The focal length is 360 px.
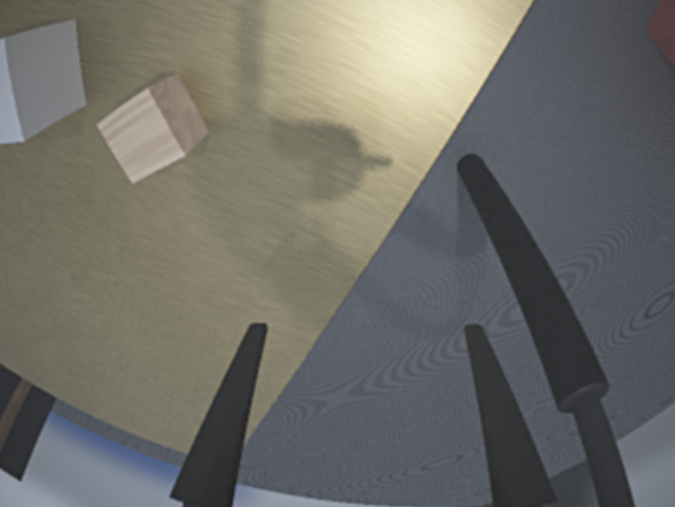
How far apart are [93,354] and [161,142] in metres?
0.416

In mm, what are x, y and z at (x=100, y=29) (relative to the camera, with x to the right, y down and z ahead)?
(-167, -150, 175)

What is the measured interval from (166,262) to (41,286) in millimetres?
231

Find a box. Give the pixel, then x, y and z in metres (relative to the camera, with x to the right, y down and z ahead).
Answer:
(9,88), at (-0.196, -0.092, 0.133)

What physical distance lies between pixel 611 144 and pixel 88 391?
1574 mm

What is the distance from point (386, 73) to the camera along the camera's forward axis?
0.643 feet

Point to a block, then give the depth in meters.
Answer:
(153, 129), 0.183 meters

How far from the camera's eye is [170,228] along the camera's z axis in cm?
28.0

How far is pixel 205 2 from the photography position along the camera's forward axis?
0.170 metres

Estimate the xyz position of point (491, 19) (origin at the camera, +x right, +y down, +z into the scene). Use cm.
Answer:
(9.1, -13.9, 16.7)

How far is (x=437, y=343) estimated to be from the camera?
1586mm

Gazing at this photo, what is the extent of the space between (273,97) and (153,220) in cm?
15.1

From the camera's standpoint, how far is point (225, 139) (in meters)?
0.229

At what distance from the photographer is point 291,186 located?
25.0cm

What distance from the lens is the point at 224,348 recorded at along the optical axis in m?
0.383

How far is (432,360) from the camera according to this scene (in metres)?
1.675
